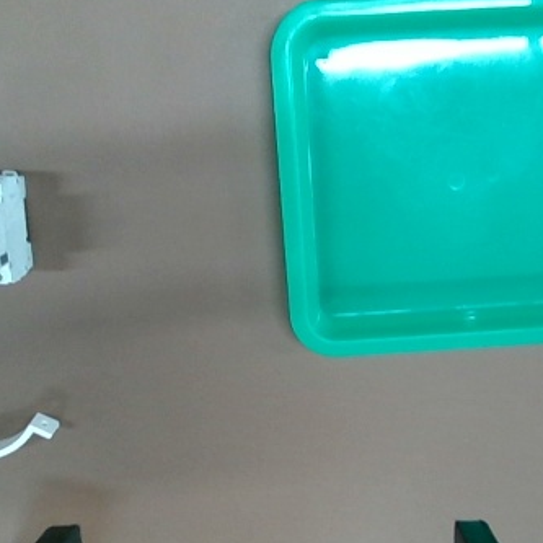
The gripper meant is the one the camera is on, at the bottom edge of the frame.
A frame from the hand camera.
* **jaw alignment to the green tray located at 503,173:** Right by 164 millimetres / up by 123 millimetres
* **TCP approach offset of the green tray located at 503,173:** 342 millimetres
